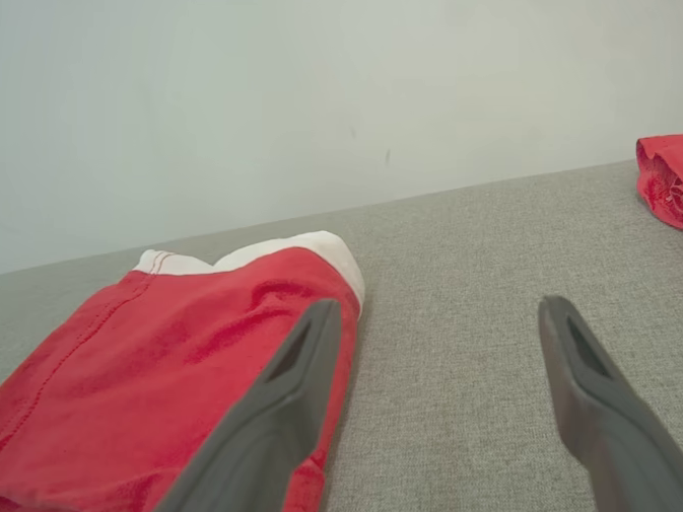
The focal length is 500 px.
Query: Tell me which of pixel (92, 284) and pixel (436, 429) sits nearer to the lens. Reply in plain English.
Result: Between pixel (92, 284) and pixel (436, 429), the one closer to the camera is pixel (436, 429).
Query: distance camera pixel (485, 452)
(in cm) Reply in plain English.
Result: Along the camera's viewing axis, pixel (485, 452) is 19.2 centimetres out.
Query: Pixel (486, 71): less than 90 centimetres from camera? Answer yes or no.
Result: yes
